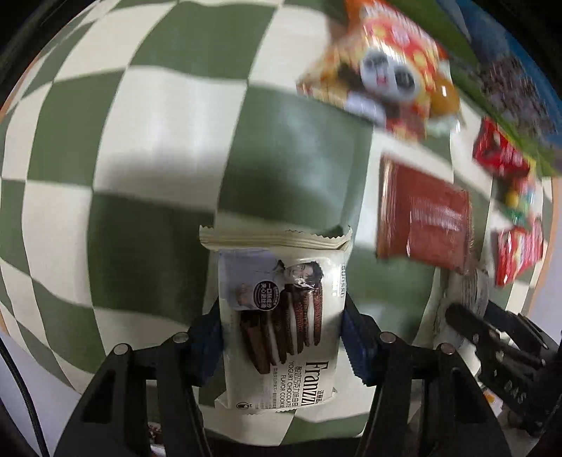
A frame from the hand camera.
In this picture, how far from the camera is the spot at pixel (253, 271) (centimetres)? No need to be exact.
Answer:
9
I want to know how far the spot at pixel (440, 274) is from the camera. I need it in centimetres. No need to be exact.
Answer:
14
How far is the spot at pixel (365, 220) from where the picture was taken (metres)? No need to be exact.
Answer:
0.13
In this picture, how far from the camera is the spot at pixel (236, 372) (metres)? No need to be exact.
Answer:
0.08
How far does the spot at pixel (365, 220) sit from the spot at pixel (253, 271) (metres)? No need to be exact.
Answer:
0.08
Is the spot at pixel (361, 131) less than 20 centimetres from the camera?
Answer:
yes
